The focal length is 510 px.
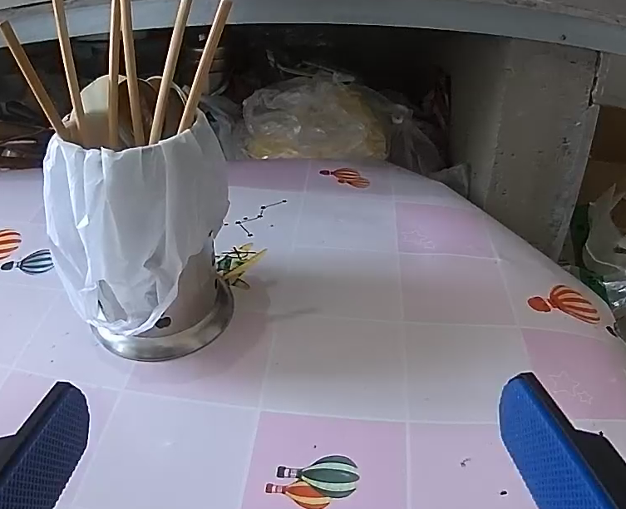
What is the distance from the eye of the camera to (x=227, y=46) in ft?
2.94

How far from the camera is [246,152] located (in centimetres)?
71.9

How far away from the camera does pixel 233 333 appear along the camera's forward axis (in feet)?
1.29

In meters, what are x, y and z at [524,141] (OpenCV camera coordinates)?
(0.254, -0.133, 0.565)

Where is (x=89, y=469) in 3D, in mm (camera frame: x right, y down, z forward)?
(-141, 138, 283)

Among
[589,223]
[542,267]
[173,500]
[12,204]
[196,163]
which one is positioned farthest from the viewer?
[589,223]

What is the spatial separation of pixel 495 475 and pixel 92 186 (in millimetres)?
304

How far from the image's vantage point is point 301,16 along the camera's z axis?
0.48 metres

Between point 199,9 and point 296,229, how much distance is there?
252mm

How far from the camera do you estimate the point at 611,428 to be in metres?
0.31

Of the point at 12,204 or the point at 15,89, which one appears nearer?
the point at 12,204

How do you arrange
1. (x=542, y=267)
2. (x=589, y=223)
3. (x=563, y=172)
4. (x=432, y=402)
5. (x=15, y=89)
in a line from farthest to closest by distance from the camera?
(x=15, y=89) → (x=589, y=223) → (x=563, y=172) → (x=542, y=267) → (x=432, y=402)

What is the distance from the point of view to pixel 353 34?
95.1cm

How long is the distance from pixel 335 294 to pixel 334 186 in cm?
19.2

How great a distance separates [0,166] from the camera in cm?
62.5

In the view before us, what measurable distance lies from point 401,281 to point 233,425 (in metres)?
0.20

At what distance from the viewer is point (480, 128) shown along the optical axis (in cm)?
62.8

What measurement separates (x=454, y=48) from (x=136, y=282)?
0.63m

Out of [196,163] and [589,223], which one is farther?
[589,223]

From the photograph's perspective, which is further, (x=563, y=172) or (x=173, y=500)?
(x=563, y=172)

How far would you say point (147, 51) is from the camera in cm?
90.2

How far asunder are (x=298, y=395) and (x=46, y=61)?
0.90 m

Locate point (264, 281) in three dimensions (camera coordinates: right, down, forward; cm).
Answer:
(-4.2, 2.4, 44.6)
